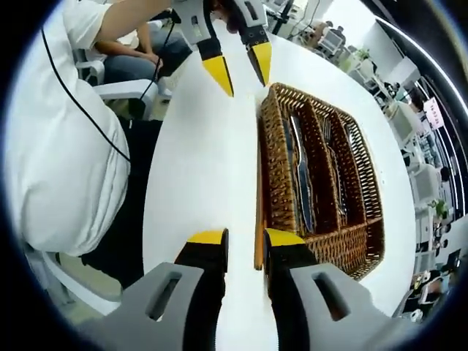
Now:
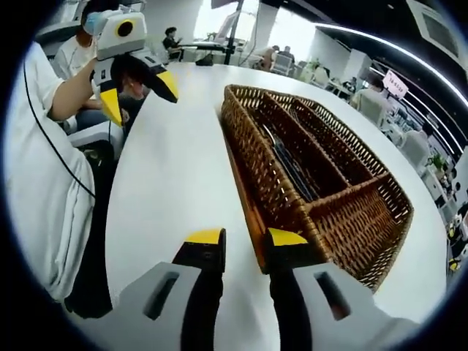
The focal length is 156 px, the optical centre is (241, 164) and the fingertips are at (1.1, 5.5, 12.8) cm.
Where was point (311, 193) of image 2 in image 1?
[312, 220]
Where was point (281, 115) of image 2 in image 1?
[313, 130]
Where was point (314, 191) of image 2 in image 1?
[314, 218]
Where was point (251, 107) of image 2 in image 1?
[290, 107]
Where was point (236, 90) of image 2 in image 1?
[281, 89]
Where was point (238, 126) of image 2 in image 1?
[271, 133]
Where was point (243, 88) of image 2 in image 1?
[288, 88]
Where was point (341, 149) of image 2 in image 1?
[352, 179]
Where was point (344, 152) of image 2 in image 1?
[353, 182]
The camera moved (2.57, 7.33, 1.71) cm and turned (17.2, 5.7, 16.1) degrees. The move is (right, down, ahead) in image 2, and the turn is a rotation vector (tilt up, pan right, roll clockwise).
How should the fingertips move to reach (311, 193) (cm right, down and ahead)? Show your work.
Same point in image 1: (312, 220)
Lens distortion: large, but it has little effect on this depth
Without the rotation = (312, 220) rotated by (-17.2, -5.7, -16.1) degrees = (324, 252)
Shift in y = 252 − 193 = 59 px
Pixels from centre = 252 − 164 = 88 px
Depth = (focal length × move down − pixels from centre × move ahead) ÷ shift = (156 × 7.33 − 88 × 1.71) ÷ 59 = (1143.48 − 150.48) ÷ 59 = 993 ÷ 59 = 16.8 cm
Right of the camera ≈ 8.2 cm
Down from the camera ≈ 3.4 cm
From the fingertips = (right, down, depth) − fingertips = (8.2, 3.4, 16.8) − (1.1, 5.5, 12.8) = (7.1, -2.1, 4.0) cm
Between the fingers? no
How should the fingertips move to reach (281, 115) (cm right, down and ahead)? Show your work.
Same point in image 1: (313, 130)
Lens distortion: small
Without the rotation = (313, 130) rotated by (-17.2, -5.7, -16.1) degrees = (288, 162)
Shift in y = 162 − 115 = 47 px
Pixels from centre = 162 − 164 = -2 px
Depth = (focal length × move down − pixels from centre × move ahead) ÷ shift = (156 × 7.33 − (-2) × 1.71) ÷ 47 = (1143.48 − (-3.42)) ÷ 47 = 1146.9 ÷ 47 = 24.4 cm
Right of the camera ≈ 6.6 cm
Down from the camera ≈ -8.1 cm
From the fingertips = (right, down, depth) − fingertips = (6.6, -8.1, 24.4) − (1.1, 5.5, 12.8) = (5.5, -13.6, 11.6) cm
Between the fingers? no
